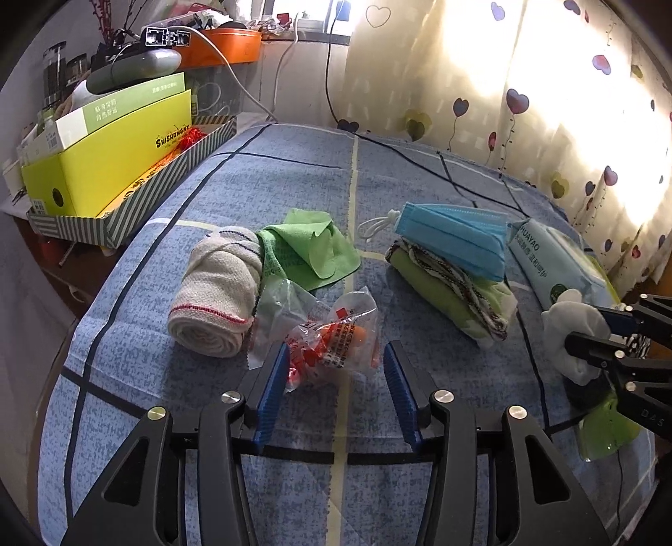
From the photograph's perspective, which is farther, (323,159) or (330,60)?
(330,60)

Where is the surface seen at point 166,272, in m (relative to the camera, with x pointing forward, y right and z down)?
(0.162, -0.123, -0.007)

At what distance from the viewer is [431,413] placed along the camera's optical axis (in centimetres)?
7.2

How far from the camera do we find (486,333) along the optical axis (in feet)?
0.521

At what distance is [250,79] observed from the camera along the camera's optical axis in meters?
0.452

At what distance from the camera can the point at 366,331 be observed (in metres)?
0.119

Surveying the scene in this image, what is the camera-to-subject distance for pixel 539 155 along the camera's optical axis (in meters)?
0.421

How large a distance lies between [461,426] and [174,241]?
221 millimetres

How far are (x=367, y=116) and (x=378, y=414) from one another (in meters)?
0.526

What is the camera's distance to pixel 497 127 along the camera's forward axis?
43.0 cm

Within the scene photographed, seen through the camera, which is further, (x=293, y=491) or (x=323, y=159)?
(x=323, y=159)

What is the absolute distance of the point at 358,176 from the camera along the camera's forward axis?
0.294m

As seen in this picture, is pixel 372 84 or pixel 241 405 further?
pixel 372 84

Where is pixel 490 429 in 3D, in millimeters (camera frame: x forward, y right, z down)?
(61, 50, 47)

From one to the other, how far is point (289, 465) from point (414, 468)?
0.069 m

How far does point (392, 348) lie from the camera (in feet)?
0.339

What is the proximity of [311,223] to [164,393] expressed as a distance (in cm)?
15.6

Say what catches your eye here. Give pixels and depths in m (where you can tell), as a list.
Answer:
- heart-patterned curtain (546, 105)
- rolled white towel (214, 294): 0.116 m
- yellow box (109, 155)
- glove (571, 315)
- striped tray (125, 219): 0.181 m
- blue face mask (454, 239): 0.159 m
